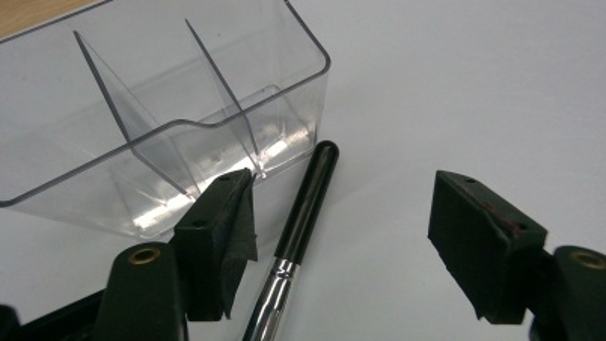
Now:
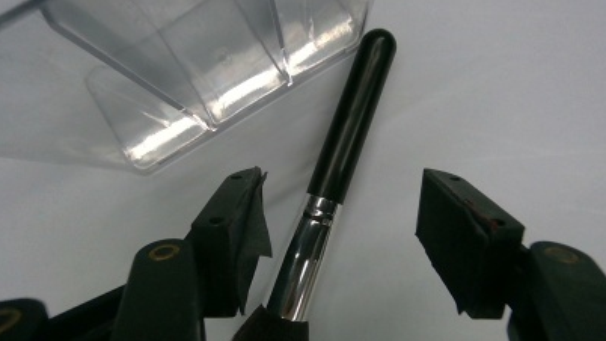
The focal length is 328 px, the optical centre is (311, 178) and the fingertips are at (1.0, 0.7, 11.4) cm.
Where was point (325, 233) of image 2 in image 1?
[287, 286]
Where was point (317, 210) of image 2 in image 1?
[281, 269]
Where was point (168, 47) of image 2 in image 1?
[174, 146]
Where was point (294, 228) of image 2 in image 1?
[262, 286]
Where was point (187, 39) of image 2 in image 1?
[189, 143]
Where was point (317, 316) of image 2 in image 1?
out of view
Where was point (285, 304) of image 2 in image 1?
out of view
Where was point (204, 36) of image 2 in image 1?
[201, 141]
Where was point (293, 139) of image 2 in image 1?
[264, 217]
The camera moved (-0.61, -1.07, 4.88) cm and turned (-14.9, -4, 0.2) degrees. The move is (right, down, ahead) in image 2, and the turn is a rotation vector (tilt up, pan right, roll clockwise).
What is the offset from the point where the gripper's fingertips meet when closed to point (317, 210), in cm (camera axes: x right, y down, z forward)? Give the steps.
Match in image 1: (281, 269)
Lens distortion: small
Corrected for the turn = (281, 269) rotated by (14.9, 4, -0.2) degrees = (305, 181)
Disparity in y = 181 − 210 = -29 px
Pixels from centre = 181 − 178 = 3 px
Depth = (focal length × move down − pixels from centre × move ahead) ÷ disparity = (328 × (-1.07) − 3 × 4.88) ÷ (-29) = (-350.96 − 14.64) ÷ (-29) = -365.6 ÷ (-29) = 12.6 cm
Right of the camera = (x − centre x) × depth ÷ focal length = (317 − 311) × 12.6 ÷ 328 = 0.2 cm
Down from the camera = (y − centre y) × depth ÷ focal length = (210 − 178) × 12.6 ÷ 328 = 1.2 cm
Offset = (right, down, depth) − fingertips = (0.2, 1.2, 12.6) − (1.0, 0.7, 11.4) = (-0.8, 0.5, 1.2) cm
Between the fingers? maybe
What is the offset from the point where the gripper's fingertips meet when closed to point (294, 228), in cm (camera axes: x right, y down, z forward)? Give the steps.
Match in image 1: (262, 286)
Lens distortion: small
Corrected for the turn = (262, 286) rotated by (14.9, 4, -0.2) degrees = (287, 197)
Disparity in y = 197 − 228 = -31 px
Pixels from centre = 197 − 178 = 19 px
Depth = (focal length × move down − pixels from centre × move ahead) ÷ disparity = (328 × (-1.07) − 19 × 4.88) ÷ (-31) = (-350.96 − 92.72) ÷ (-31) = -443.68 ÷ (-31) = 14.3 cm
Right of the camera = (x − centre x) × depth ÷ focal length = (294 − 311) × 14.3 ÷ 328 = -0.7 cm
Down from the camera = (y − centre y) × depth ÷ focal length = (228 − 178) × 14.3 ÷ 328 = 2.2 cm
Offset = (right, down, depth) − fingertips = (-0.7, 2.2, 14.3) − (1.0, 0.7, 11.4) = (-1.7, 1.5, 2.9) cm
Between the fingers? no
